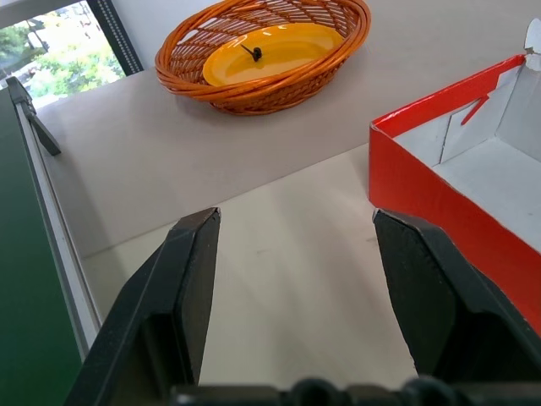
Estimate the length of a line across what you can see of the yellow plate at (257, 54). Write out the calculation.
Physical span ~ 18.2 cm
Opposite edges: (203, 69), (338, 33)
Span in pixels = sqrt((338 - 203)**2 + (69 - 33)**2) = 140 px
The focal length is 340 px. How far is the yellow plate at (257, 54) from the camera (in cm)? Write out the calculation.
Depth = focal length * physical span / span in pixels = 340 * 18.2 / 140 = 44.2 cm
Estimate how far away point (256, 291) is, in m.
0.251
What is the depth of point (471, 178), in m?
0.282
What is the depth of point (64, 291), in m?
0.184
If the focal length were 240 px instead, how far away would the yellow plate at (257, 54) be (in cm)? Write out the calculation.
Depth = focal length * physical span / span in pixels = 240 * 18.2 / 140 = 31.2 cm
